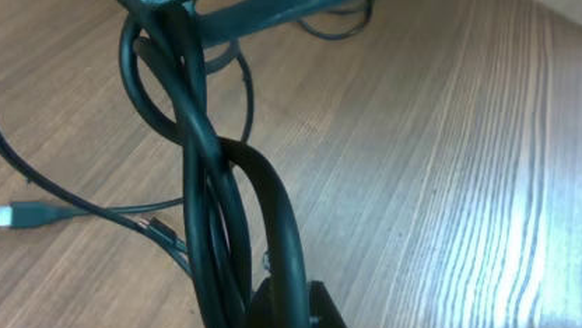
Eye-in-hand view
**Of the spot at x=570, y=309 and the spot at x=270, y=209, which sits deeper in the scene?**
The spot at x=570, y=309.

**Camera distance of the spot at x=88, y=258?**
About 36.5 cm.

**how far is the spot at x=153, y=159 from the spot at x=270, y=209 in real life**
About 35.9 cm.

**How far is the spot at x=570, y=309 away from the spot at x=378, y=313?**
About 21.0 cm.

